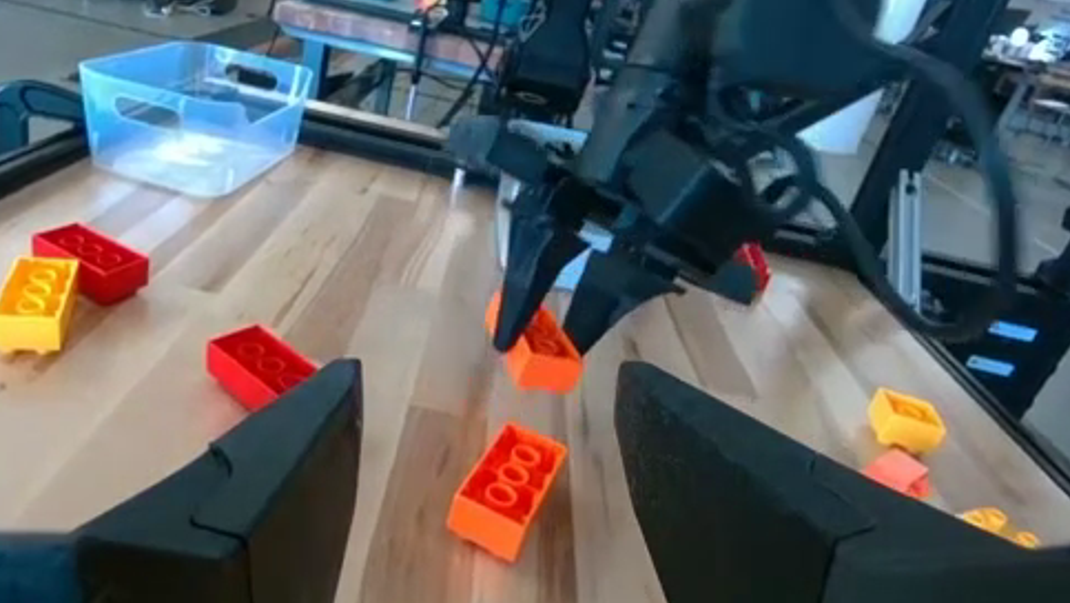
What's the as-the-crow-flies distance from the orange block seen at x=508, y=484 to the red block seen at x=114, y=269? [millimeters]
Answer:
261 mm
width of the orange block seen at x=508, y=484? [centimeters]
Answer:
3.2 cm
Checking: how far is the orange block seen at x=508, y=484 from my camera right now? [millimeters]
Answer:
318 mm
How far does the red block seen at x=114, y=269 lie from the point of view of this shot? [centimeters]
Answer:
41.8 cm
